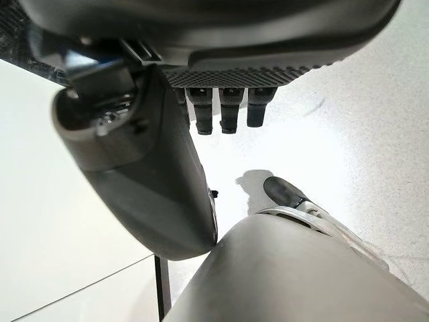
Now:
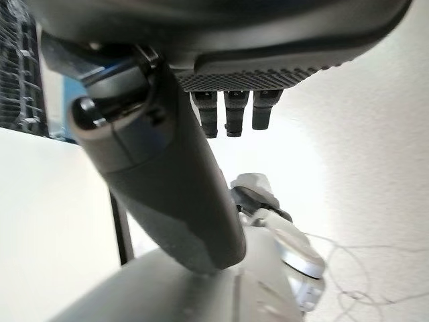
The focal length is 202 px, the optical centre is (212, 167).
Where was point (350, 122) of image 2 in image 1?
[413, 124]
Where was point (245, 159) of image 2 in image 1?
[286, 150]
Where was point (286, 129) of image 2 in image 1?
[337, 123]
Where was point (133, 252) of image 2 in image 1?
hidden
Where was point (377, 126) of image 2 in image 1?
out of view
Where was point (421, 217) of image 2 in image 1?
out of view
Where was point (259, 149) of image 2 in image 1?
[303, 142]
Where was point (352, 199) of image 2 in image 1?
[401, 208]
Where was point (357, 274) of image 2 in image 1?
hidden
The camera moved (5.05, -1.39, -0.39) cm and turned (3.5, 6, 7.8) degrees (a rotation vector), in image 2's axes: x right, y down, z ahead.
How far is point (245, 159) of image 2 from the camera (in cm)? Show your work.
In image 1: (286, 150)
Lens distortion: small
Without the rotation = (286, 150) rotated by (-3.5, -6, -7.8) degrees = (261, 155)
Disparity in x = 261 - 245 = 16 px
Pixels from centre = 261 - 212 = 49 px
Depth = (focal length × move right - pixels from centre × move ahead) / disparity = (202 × 5.05 - 49 × (-0.39)) / 16 = (1020.1 - (-19.11)) / 16 = 1039.21 / 16 = 65.0 cm
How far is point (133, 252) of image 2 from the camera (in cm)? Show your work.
In image 1: hidden, so can't triangulate
Depth by eye ≈ 70.9 cm
